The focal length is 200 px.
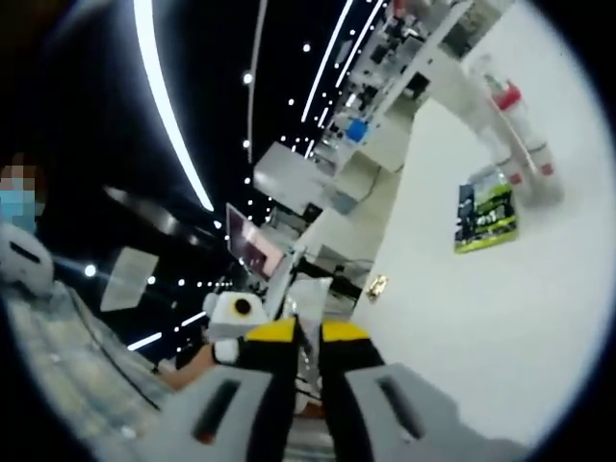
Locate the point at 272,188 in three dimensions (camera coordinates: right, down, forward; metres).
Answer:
(-0.863, -1.006, 4.764)

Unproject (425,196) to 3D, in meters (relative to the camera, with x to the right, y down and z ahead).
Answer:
(0.278, -0.078, 0.415)

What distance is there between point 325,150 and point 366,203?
228.3 centimetres

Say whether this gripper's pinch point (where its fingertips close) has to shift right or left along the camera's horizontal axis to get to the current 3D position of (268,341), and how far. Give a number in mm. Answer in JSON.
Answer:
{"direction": "left", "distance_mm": 30}

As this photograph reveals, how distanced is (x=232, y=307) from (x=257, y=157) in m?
5.05

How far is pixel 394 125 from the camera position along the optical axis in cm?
208.4

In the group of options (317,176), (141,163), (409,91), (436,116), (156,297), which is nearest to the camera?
(436,116)

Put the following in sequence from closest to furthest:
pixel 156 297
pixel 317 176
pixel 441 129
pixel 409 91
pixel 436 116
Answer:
1. pixel 441 129
2. pixel 436 116
3. pixel 409 91
4. pixel 156 297
5. pixel 317 176

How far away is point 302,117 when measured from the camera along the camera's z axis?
198.60 inches

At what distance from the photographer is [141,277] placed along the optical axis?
6.566ft

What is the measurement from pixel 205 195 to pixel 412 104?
365.0cm

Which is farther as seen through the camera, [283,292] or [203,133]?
[203,133]

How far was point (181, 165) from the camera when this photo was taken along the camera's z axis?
203.3cm

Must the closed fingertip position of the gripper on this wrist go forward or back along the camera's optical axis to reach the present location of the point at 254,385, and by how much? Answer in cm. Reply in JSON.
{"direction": "back", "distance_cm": 7.7}

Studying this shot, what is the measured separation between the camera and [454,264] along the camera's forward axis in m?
0.24

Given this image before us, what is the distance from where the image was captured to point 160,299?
3.29 meters

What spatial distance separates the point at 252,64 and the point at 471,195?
10.073 ft

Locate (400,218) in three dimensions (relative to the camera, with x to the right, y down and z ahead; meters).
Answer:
(0.244, -0.031, 0.492)

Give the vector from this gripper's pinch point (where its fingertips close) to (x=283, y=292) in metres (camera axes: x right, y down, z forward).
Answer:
(-0.073, 0.097, 0.346)

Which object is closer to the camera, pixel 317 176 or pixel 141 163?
pixel 141 163

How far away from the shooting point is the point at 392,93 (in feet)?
6.85

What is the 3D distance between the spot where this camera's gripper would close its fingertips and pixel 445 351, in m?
0.19

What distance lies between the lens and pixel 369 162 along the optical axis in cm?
363.6

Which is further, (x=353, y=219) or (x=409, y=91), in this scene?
(x=353, y=219)

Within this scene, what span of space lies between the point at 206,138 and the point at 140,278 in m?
2.35

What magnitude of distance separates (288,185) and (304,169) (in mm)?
556

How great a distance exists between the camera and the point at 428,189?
16.39 inches
